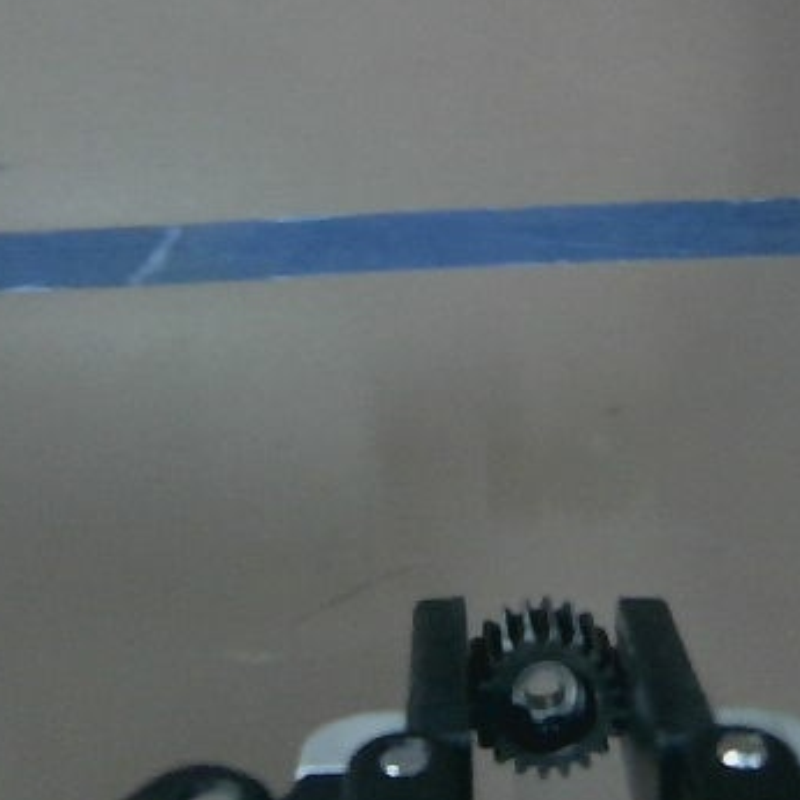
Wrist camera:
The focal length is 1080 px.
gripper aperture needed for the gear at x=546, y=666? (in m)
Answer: 0.018 m
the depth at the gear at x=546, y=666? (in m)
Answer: 0.139 m
